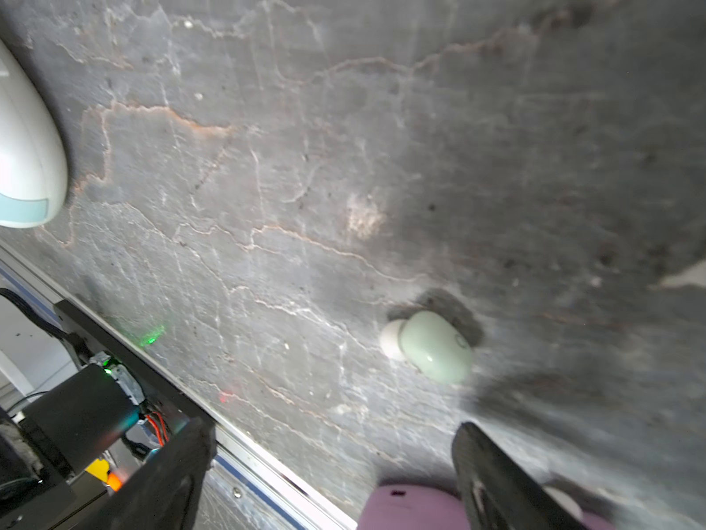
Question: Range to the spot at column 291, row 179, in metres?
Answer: It's about 0.097 m away.

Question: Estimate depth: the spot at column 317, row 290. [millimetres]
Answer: About 114 mm from the camera.

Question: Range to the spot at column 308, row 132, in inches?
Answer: Approximately 3.5 in.

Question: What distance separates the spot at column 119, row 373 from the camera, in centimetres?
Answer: I'd estimate 22.6 cm.

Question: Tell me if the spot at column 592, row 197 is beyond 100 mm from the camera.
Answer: Nope.

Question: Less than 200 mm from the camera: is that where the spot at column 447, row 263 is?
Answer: Yep.

